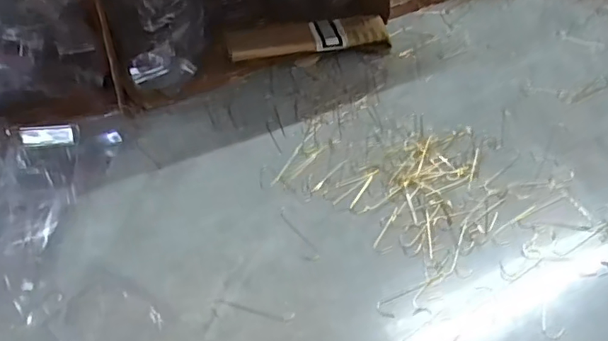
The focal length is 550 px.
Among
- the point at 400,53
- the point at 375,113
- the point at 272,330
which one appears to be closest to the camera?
the point at 272,330

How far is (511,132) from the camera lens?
0.547 metres

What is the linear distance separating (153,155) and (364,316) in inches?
11.28

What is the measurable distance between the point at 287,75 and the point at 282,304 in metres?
0.330

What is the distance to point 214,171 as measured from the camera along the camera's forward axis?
54.3 centimetres

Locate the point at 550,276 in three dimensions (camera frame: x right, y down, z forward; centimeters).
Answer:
(18.6, 8.0, 41.6)

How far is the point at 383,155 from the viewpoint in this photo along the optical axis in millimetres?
535

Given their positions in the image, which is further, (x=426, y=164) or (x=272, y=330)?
(x=426, y=164)

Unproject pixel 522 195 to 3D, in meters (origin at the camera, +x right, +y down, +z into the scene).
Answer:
(0.189, 0.022, 0.479)

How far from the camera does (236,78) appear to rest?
65.9cm

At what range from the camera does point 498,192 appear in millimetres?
485

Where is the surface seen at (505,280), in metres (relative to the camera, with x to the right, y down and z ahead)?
(0.153, 0.084, 0.419)

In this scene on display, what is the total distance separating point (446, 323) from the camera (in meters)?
0.391

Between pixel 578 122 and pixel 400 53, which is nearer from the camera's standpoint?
pixel 578 122

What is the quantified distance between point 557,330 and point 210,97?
428mm

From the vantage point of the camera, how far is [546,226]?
453 millimetres

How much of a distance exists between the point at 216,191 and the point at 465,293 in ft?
0.787

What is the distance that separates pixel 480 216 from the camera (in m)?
0.465

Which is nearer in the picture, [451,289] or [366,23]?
[451,289]

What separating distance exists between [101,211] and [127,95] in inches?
7.34

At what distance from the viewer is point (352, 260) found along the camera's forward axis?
0.440 m

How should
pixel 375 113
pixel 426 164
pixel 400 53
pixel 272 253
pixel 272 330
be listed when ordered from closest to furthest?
pixel 272 330
pixel 272 253
pixel 426 164
pixel 375 113
pixel 400 53

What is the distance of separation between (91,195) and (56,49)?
8.74 inches
